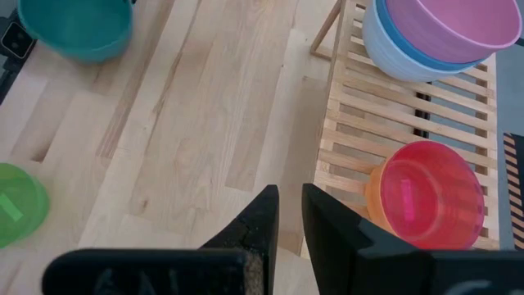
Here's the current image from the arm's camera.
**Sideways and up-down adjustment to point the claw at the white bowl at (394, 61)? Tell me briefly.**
Roughly 5.4 in right and 1.7 in up.

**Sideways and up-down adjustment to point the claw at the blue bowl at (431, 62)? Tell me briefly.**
Roughly 6.5 in right and 1.7 in up.

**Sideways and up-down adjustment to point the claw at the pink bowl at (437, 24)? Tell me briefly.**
Roughly 5.9 in right and 3.0 in up.

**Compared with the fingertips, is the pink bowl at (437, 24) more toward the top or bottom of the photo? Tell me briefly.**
The pink bowl at (437, 24) is nearer the top of the photo than the fingertips.

